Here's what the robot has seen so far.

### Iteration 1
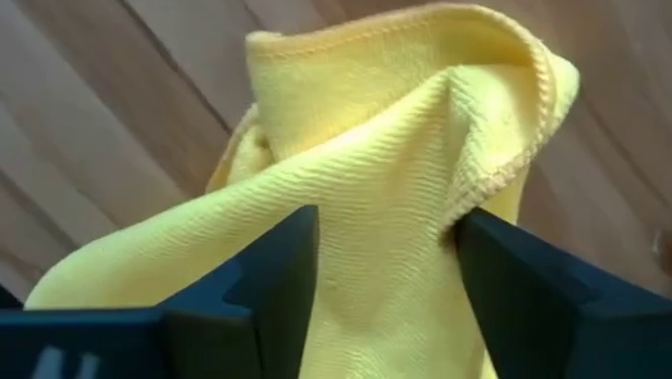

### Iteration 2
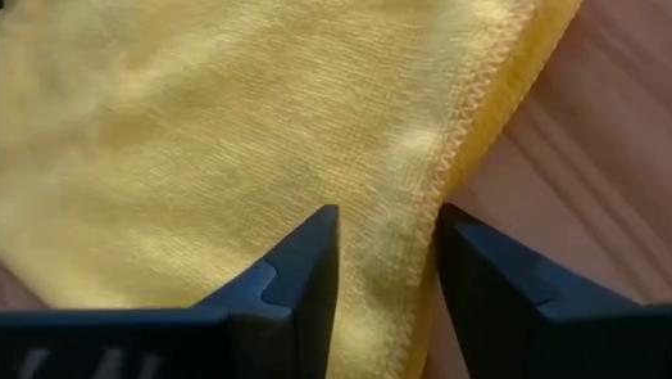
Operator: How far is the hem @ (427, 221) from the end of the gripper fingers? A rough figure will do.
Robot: 1 cm.
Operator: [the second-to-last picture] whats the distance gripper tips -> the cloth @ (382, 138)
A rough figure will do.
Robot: 2 cm.
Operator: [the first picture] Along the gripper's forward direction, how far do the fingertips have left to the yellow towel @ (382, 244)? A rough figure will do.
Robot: 1 cm.
